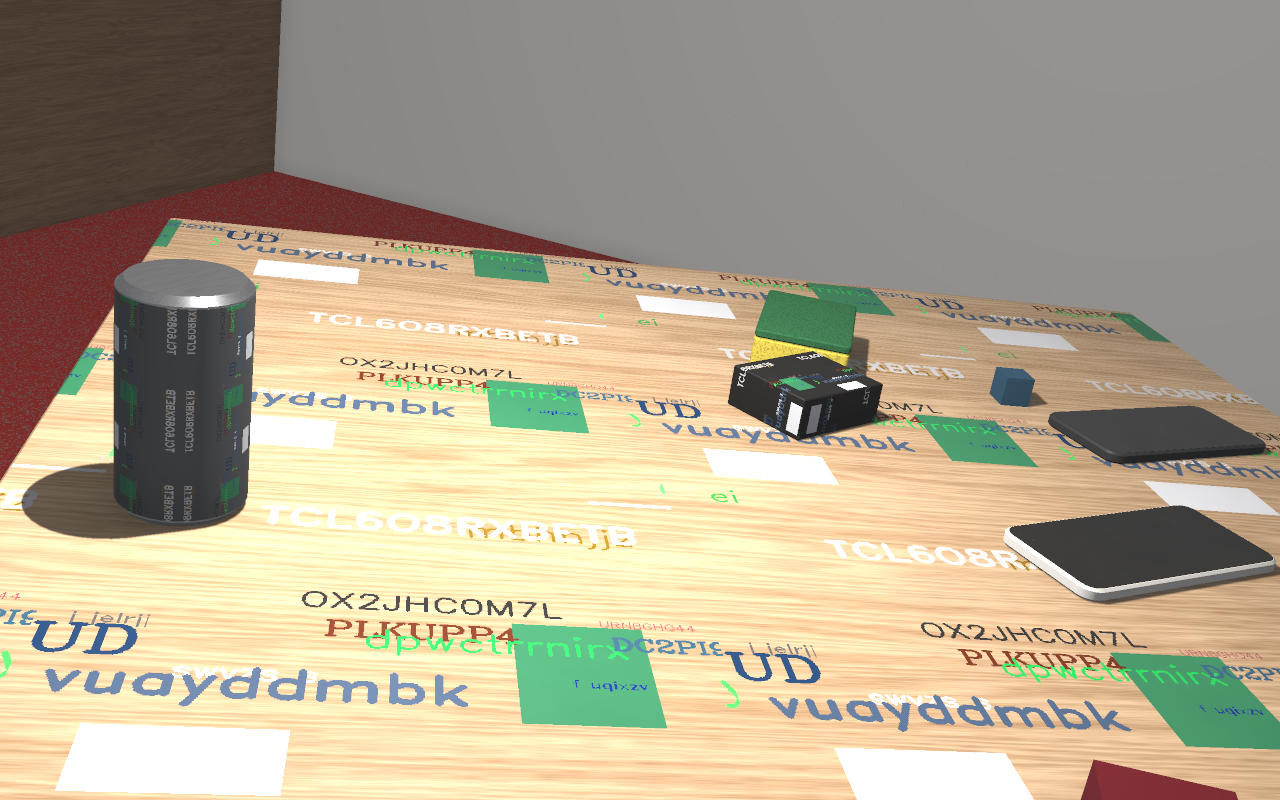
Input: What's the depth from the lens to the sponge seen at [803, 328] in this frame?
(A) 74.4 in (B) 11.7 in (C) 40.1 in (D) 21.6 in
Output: C
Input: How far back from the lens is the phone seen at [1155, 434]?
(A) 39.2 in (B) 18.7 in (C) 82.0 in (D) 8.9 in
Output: A
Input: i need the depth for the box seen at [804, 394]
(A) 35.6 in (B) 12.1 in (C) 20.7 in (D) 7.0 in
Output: A
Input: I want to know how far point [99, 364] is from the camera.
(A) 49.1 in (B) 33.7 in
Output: B
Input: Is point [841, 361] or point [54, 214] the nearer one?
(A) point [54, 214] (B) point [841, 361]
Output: B
